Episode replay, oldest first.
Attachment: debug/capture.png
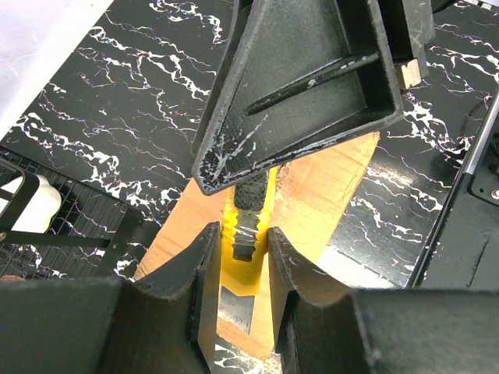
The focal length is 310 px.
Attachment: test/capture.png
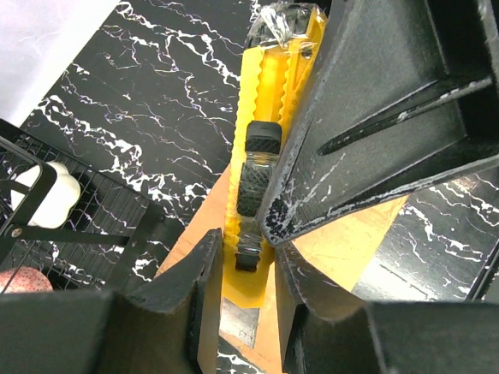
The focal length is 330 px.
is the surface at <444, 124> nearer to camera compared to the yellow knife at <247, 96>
Yes

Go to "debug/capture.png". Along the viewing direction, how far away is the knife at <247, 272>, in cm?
14.8 cm

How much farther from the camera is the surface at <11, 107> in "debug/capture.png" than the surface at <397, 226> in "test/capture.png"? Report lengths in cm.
9.5 cm

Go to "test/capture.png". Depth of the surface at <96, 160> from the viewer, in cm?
53.0 cm

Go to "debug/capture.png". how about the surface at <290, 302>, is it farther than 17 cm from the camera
No

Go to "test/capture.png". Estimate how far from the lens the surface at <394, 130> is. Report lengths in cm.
10.1 cm

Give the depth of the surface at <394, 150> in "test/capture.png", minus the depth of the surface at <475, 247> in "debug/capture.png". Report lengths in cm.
-34.0 cm

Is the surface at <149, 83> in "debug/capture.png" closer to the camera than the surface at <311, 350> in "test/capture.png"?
No

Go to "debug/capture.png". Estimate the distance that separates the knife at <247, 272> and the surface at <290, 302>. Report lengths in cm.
7.3 cm

